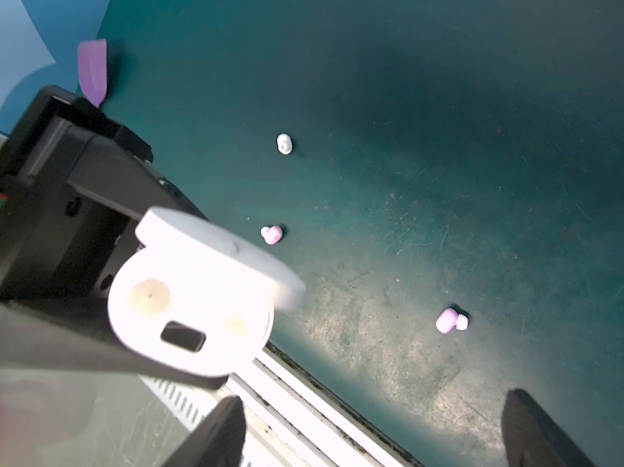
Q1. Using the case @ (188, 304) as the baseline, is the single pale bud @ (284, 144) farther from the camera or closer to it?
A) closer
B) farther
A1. B

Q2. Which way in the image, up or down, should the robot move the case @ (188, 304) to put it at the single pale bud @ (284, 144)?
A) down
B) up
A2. B

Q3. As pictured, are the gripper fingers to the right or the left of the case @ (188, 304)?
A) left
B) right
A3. B

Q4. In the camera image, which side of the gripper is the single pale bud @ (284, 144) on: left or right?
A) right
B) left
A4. B

